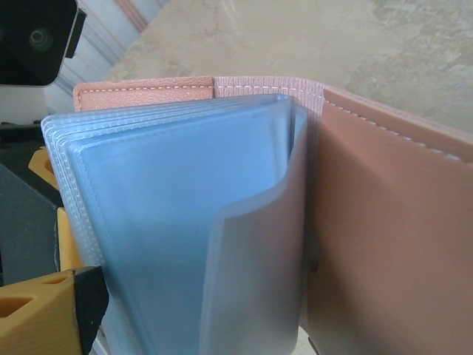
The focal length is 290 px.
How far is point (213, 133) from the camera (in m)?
0.083
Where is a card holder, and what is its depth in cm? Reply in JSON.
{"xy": [174, 188], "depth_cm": 8.6}
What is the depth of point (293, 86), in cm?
8.9
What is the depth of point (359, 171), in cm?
7.8
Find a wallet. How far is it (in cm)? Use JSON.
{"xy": [345, 243], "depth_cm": 9.0}
